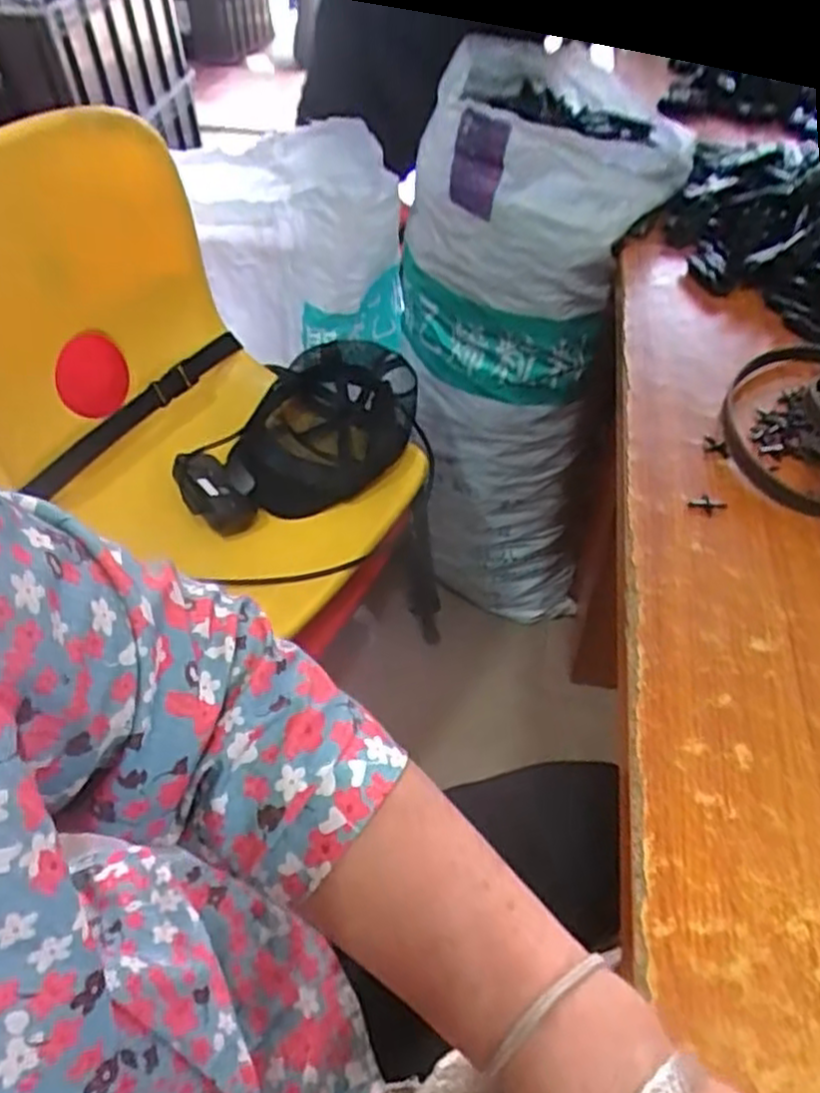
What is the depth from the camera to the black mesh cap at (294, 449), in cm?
80.9
